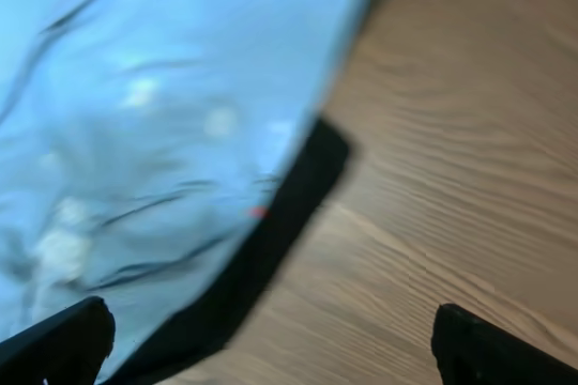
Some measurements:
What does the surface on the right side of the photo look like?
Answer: Brown wood with visible grain
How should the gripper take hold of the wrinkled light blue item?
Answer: Pinch it gently by its edge and lift slowly, since it looks soft and flexible.
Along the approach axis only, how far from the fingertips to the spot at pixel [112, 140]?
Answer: 156 mm.
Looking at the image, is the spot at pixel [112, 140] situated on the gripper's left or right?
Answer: Left.
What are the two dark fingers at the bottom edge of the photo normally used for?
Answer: They are used to grip and pick things up.
